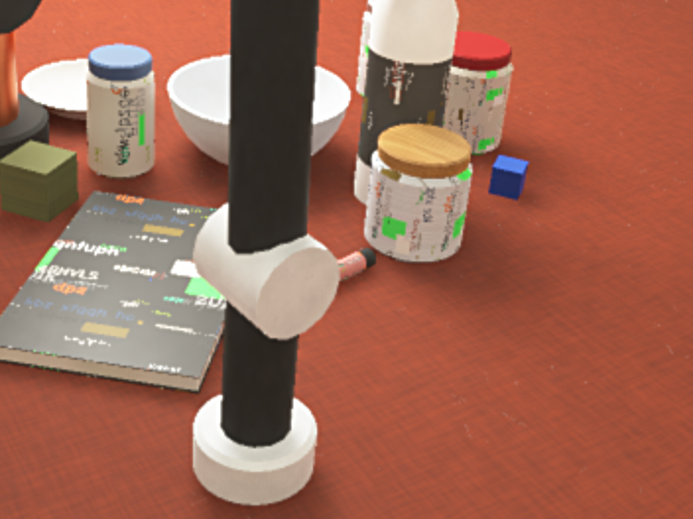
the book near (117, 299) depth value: 81 centimetres.
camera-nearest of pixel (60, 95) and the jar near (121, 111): The jar near (121, 111).
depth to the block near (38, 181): 90 centimetres.
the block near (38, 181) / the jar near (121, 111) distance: 10 centimetres.
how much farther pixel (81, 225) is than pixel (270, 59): 38 centimetres.
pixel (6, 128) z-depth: 99 centimetres.
